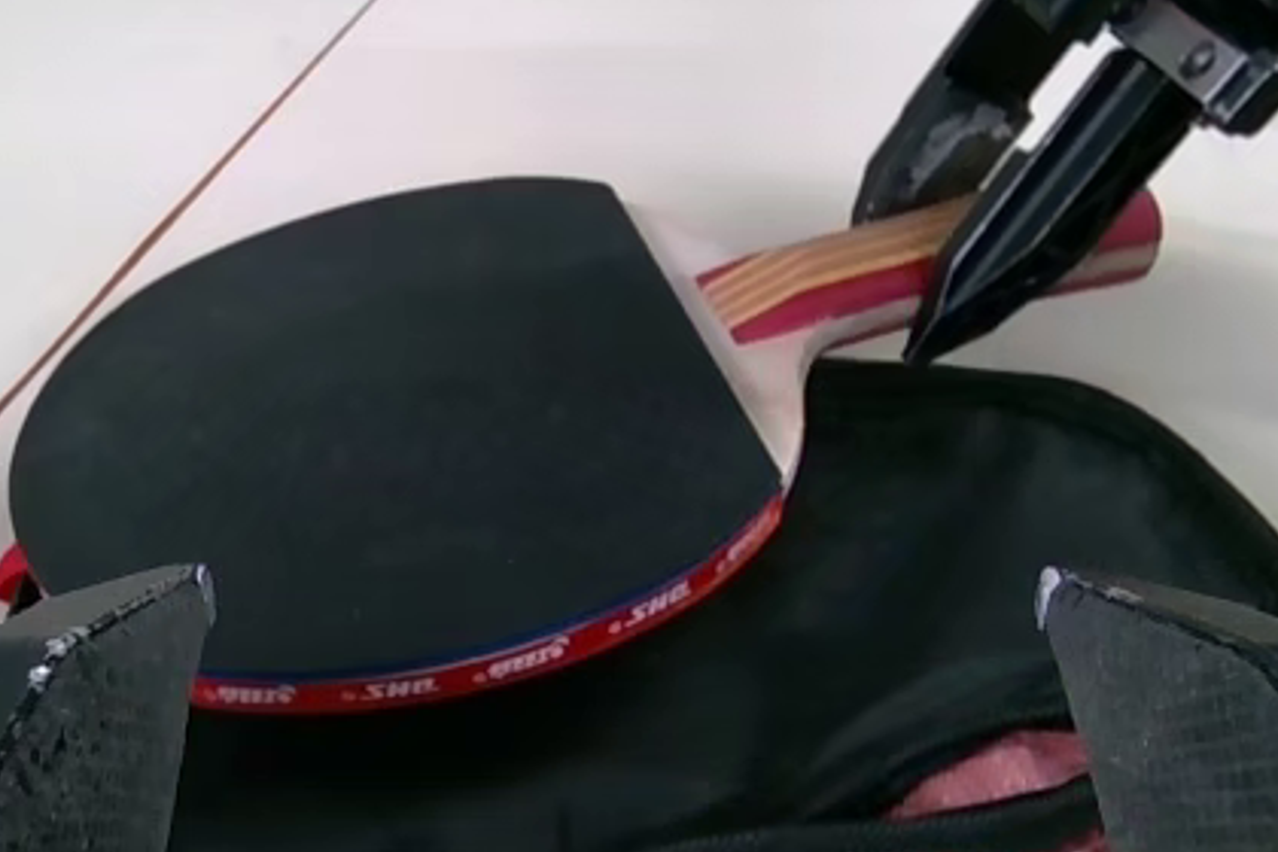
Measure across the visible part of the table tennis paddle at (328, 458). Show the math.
Real size ≈ 16.1 cm
Opposite edges: (10, 504), (800, 391)
Size in pixels = √((800 − 10)² + (504 − 391)²) = 798 px
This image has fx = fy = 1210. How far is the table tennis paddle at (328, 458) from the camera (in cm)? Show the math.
Depth = focal length × real size ÷ size in pixels = 1210 × 16.1 ÷ 798 = 24.4 cm
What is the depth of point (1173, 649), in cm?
8.5
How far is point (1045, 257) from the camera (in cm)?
25.0
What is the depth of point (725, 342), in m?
0.26
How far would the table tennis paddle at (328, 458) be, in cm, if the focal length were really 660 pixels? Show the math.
Depth = focal length × real size ÷ size in pixels = 660 × 16.1 ÷ 798 = 13.3 cm
